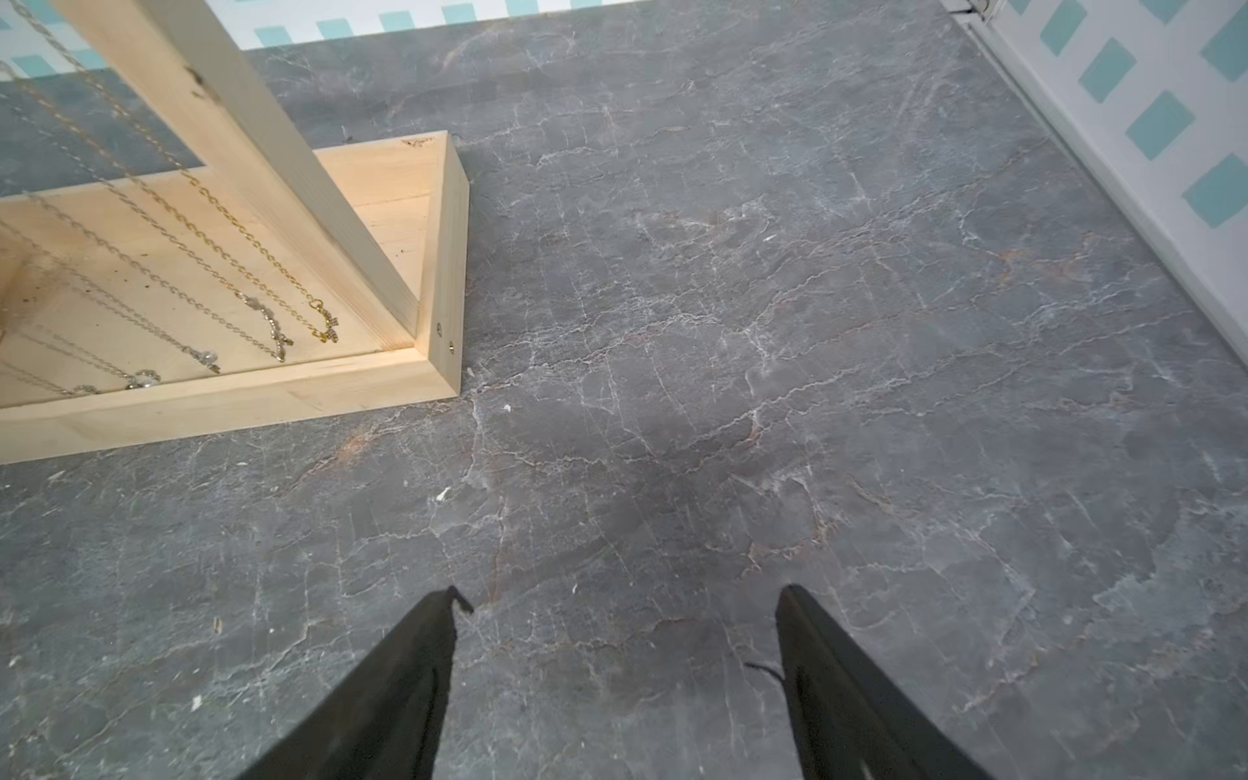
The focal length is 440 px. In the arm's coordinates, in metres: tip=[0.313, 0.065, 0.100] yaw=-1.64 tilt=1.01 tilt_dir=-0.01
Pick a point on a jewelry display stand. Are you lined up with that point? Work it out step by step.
Jewelry display stand: pixel (283, 190)
Where the gripper would land if lowered straight down: (635, 642)
Error right in the image: about -0.100 m
Error up in the image: about 0.105 m
Image right, in the arm's axes = (cos(yaw), sin(yaw)) = (cos(-1.64), sin(-1.64)) = (-0.069, -0.998)
Image up, in the arm's axes = (-sin(yaw), cos(yaw)) = (0.998, -0.069)
Move = error right * image right + error up * image up = -0.100 * (-0.069, -0.998) + 0.105 * (0.998, -0.069) = (0.112, 0.093) m
Goal = tip + move = (0.313, 0.065) + (0.112, 0.093) = (0.425, 0.158) m
Distance to move = sqrt(0.112^2 + 0.093^2) = 0.146 m
Lined up (within 0.02 m)? 0.146 >= 0.02, so no
